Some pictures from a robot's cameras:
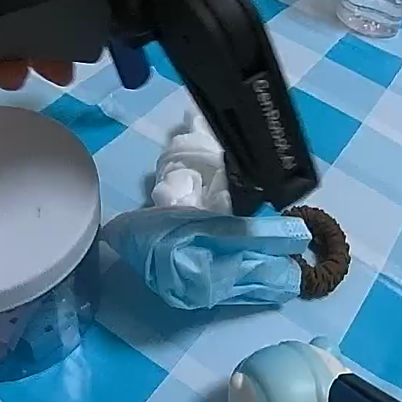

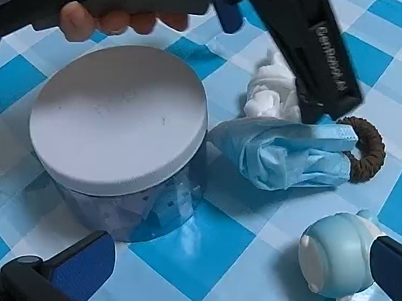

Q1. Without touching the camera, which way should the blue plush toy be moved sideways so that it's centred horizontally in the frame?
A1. left

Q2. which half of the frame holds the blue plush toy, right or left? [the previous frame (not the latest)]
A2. right

